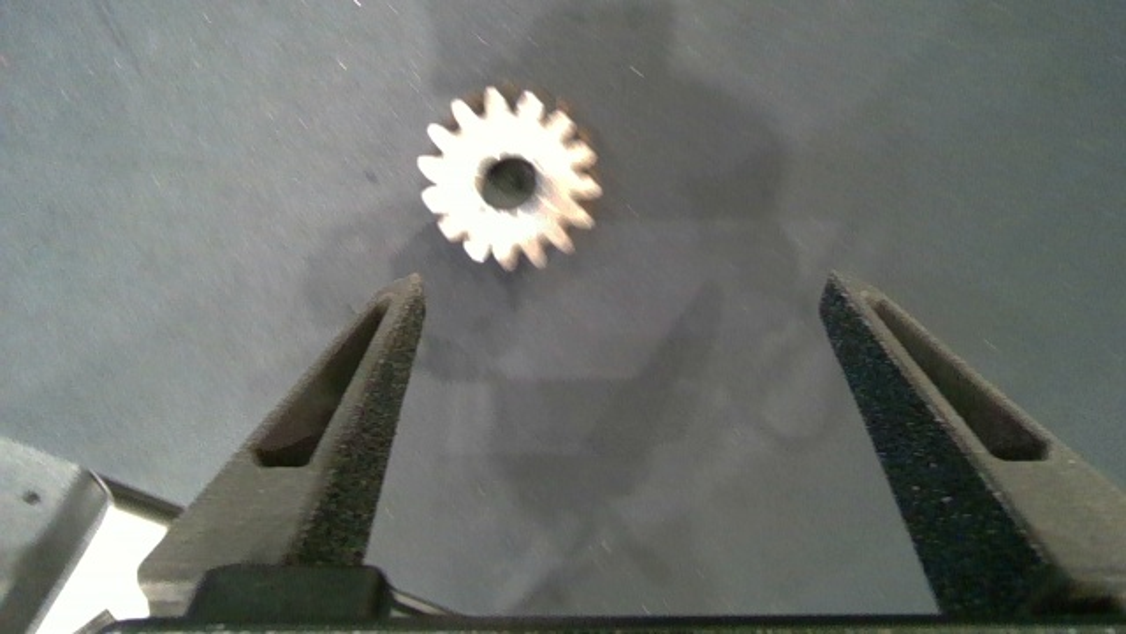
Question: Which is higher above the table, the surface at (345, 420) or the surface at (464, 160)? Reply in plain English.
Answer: It's the surface at (345, 420).

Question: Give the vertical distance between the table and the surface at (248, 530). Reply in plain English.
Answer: It's 110 millimeters up.

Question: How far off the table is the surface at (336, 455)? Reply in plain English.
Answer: Its height is 98 millimeters.

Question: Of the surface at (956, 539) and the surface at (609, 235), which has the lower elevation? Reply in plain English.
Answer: It's the surface at (609, 235).

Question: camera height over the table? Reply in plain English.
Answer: The camera is at 158 millimeters.

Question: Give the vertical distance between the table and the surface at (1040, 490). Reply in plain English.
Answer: It's 106 millimeters up.

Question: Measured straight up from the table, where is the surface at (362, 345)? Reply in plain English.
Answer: Its height is 73 millimeters.

